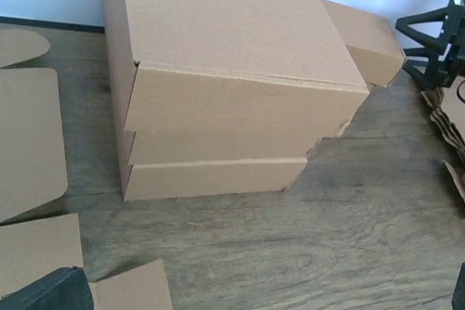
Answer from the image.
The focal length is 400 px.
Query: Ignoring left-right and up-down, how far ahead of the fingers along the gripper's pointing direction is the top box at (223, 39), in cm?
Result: In the pointing direction, the distance still to close between the jaws and the top box at (223, 39) is 21.7 cm.
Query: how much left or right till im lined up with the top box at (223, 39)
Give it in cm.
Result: To line the gripper up with the top box at (223, 39), it needs to move 3.4 cm to the left.
